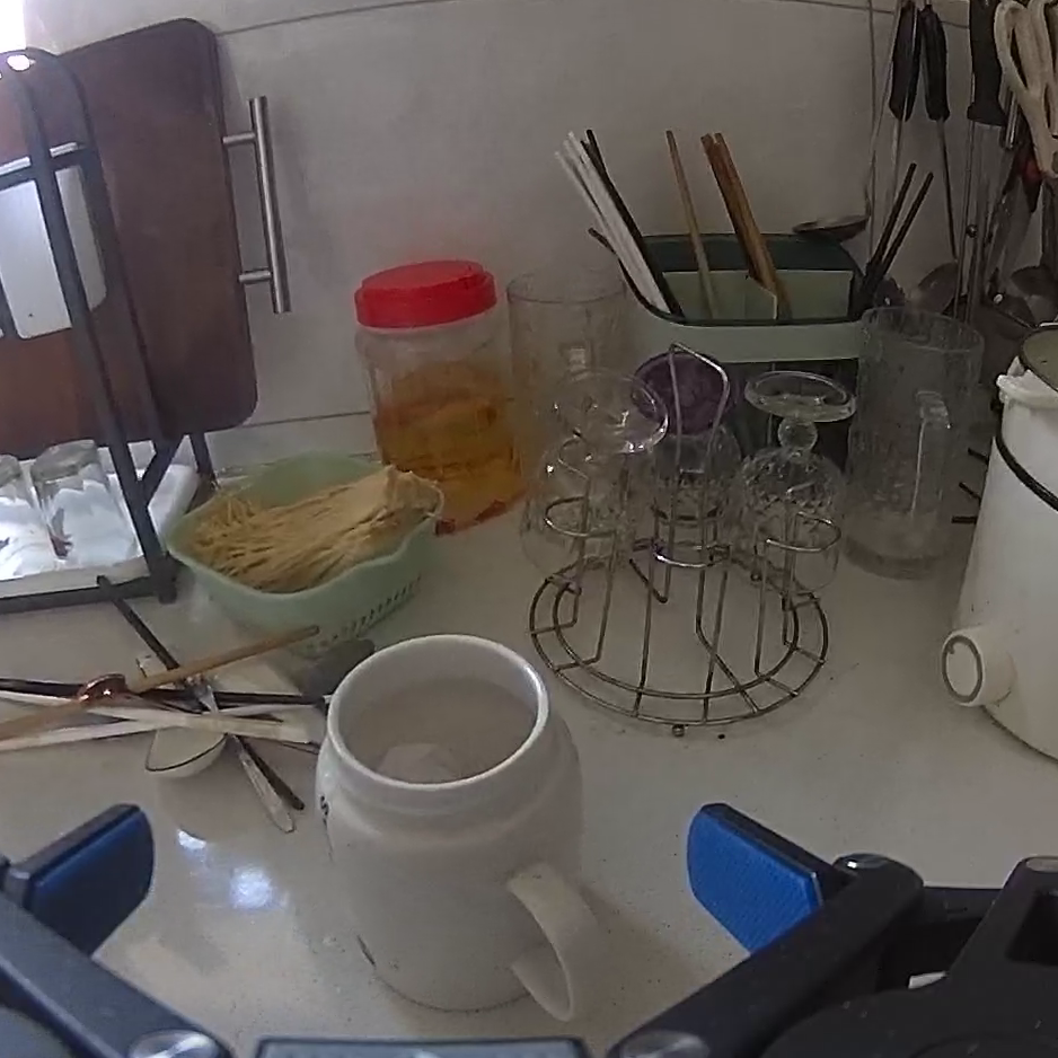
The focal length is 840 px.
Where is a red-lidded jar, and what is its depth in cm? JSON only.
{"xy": [430, 324], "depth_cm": 49.7}
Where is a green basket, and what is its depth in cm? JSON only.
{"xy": [349, 604], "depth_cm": 44.2}
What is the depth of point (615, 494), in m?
0.43
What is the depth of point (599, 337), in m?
0.48
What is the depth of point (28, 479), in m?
0.56
